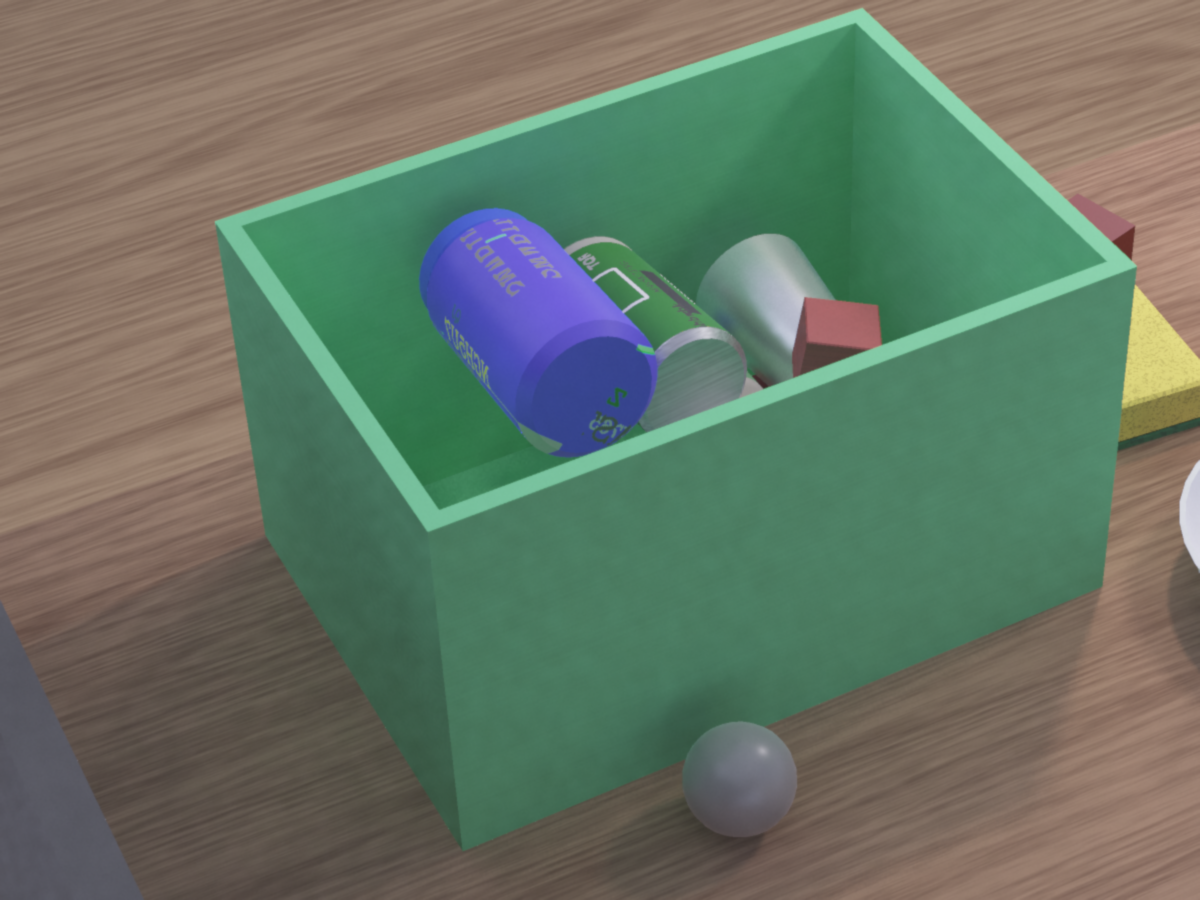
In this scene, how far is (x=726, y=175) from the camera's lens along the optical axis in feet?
5.274

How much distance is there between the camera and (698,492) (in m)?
1.369

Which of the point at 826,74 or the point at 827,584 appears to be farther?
the point at 826,74

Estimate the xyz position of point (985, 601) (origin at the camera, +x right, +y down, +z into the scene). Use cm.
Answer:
(20.2, 7.9, 152.6)

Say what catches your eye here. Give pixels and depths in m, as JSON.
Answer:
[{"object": "ball", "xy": [739, 779], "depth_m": 1.410}]

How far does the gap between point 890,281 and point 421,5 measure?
1.820 meters

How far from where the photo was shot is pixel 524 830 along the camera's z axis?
4.779 feet

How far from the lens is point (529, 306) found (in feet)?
4.695

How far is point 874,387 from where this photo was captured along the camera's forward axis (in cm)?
138.3

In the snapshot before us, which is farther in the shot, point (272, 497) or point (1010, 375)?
point (272, 497)

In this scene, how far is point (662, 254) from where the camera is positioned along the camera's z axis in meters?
1.621

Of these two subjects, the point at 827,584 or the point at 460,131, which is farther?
the point at 460,131

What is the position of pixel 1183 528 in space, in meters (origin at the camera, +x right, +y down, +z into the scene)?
(0.308, 0.041, 1.539)

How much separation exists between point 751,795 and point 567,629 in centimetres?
12.4

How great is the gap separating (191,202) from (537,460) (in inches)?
60.86

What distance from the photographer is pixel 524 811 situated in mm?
1452

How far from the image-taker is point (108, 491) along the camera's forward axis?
2.789 meters

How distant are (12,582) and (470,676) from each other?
13.79 inches
